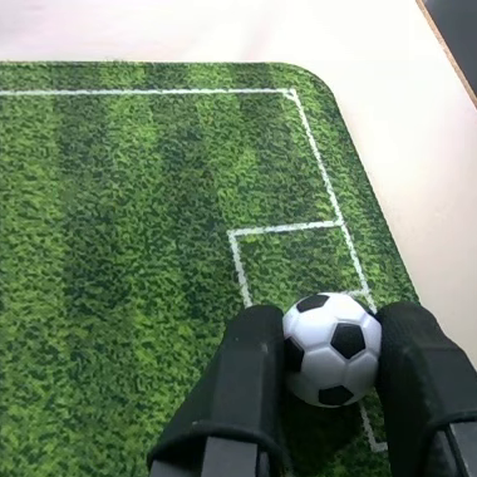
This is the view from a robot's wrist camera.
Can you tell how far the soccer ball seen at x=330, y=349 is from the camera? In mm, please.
84 millimetres

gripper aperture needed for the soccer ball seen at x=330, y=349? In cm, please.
1.6 centimetres

